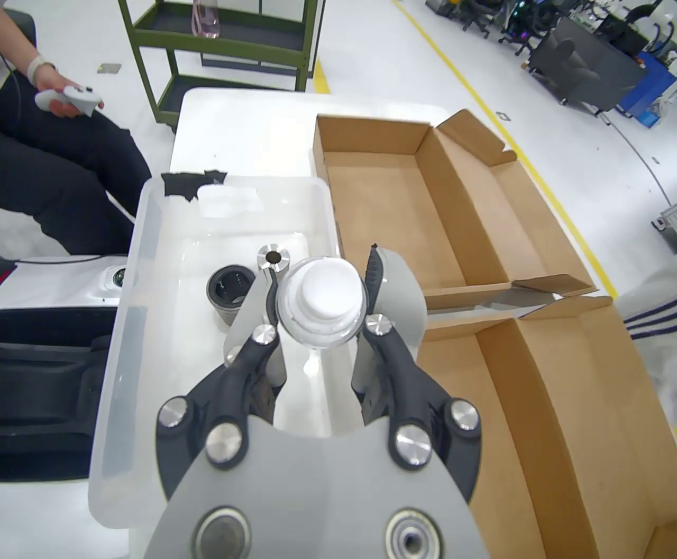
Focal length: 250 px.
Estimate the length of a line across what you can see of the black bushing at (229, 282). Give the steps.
True span ≈ 5.0 cm
Endpoints: (216, 310), (238, 265)
Apparent span = √((238 - 216)² + (310 - 265)²) = 50 px
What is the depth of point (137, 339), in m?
0.225
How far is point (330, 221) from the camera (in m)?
0.274
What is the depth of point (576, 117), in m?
2.339
